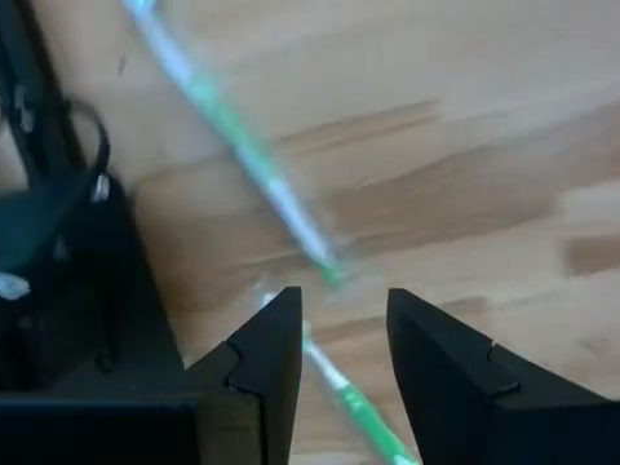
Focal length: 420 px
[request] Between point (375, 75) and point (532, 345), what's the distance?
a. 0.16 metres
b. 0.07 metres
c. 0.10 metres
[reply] a
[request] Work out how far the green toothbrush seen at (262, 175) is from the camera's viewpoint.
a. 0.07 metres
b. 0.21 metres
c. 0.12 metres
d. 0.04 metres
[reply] b
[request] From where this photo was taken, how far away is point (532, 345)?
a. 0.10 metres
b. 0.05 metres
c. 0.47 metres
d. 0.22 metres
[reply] d
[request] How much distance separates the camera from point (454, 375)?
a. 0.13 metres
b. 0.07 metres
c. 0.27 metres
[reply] b
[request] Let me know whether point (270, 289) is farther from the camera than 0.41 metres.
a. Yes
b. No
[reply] b
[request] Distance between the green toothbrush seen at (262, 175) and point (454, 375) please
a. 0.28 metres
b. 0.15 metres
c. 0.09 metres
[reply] b
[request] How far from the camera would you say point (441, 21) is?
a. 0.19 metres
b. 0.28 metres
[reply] a
